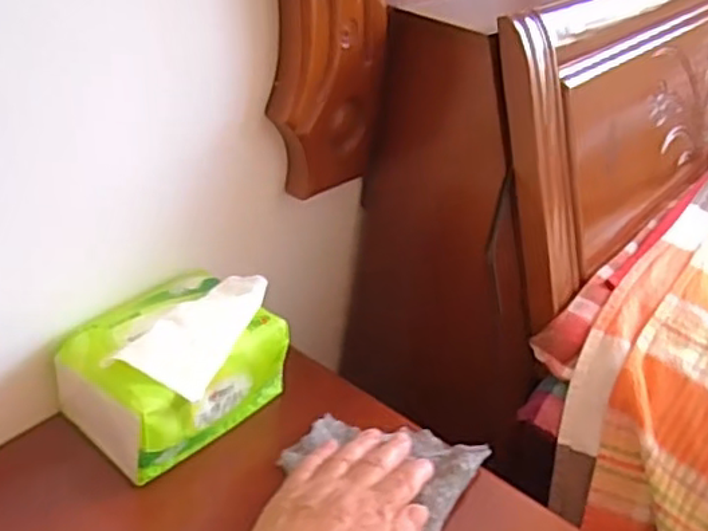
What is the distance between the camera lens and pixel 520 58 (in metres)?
0.59

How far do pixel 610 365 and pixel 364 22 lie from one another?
335 mm

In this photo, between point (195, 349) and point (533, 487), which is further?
point (533, 487)

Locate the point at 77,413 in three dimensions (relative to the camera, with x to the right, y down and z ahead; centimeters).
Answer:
(-19.1, 10.2, 52.5)

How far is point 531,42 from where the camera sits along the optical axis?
0.60 m

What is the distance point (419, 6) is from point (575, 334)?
30.7cm

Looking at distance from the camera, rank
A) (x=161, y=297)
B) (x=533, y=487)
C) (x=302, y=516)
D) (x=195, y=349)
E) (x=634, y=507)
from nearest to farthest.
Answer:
1. (x=302, y=516)
2. (x=195, y=349)
3. (x=161, y=297)
4. (x=634, y=507)
5. (x=533, y=487)

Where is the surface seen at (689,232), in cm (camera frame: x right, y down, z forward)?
(34.1, -3.3, 79.1)

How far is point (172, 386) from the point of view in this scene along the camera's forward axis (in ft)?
1.57

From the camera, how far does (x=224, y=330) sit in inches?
20.34

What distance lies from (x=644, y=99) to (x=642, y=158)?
6.6cm

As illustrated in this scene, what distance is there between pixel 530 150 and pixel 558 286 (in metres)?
0.12

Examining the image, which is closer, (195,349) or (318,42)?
(195,349)

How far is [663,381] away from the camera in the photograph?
2.014ft

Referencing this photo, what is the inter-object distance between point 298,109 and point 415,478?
28.0cm

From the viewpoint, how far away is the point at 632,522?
2.024 ft

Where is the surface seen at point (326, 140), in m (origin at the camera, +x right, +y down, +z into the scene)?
(-0.023, -0.103, 0.634)

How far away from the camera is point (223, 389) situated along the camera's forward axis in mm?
517

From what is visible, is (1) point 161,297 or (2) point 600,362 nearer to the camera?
(1) point 161,297

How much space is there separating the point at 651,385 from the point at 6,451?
47.8cm

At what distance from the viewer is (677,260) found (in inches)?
28.83

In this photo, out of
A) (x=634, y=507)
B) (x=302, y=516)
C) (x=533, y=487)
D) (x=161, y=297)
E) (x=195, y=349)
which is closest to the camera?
(x=302, y=516)

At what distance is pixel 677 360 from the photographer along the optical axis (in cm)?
62.5
